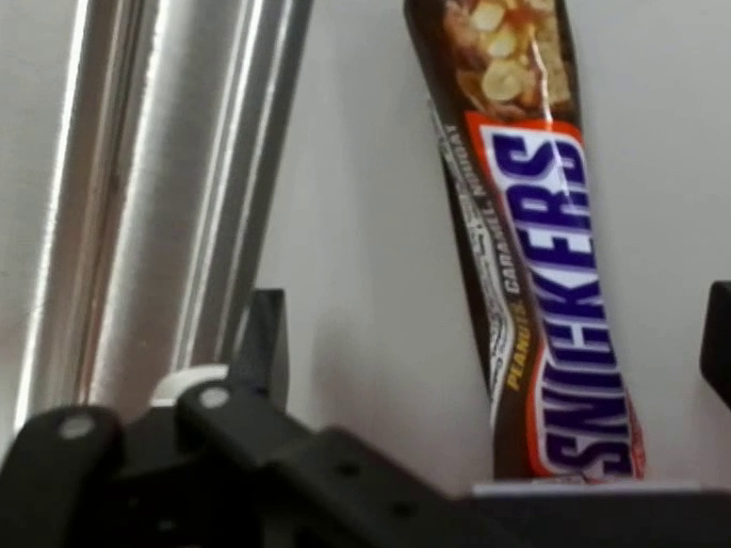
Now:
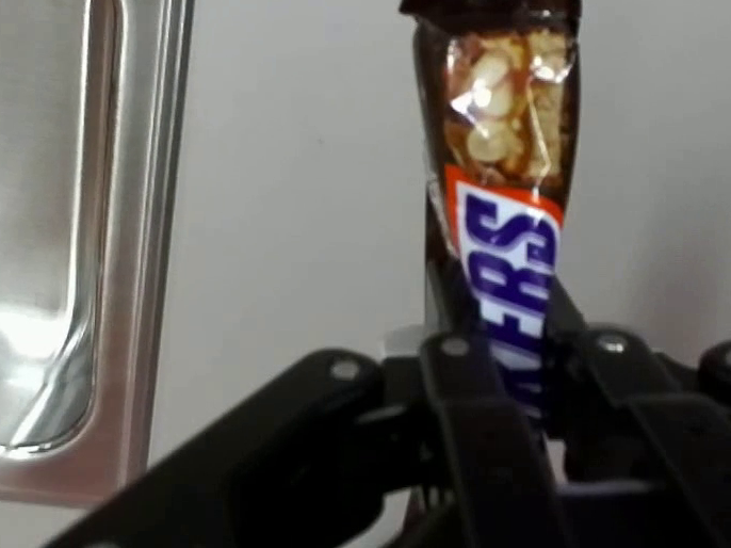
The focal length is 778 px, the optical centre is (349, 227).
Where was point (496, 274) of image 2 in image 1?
moved
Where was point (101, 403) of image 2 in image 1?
out of view
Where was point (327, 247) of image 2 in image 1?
hidden
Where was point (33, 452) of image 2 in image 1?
out of view
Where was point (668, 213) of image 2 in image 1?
out of view
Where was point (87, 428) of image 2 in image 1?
out of view
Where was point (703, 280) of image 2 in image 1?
out of view
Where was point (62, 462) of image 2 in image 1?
out of view
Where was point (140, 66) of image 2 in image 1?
out of view
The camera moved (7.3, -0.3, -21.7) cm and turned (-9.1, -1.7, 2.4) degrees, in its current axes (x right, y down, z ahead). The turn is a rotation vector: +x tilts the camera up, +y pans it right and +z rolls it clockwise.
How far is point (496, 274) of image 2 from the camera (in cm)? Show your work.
Same point in image 1: it moved, so can't triangulate
Estimated depth ≈ 14.3 cm
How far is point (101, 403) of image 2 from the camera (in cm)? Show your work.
Same point in image 1: out of view, so can't triangulate
Estimated depth ≈ 44.3 cm
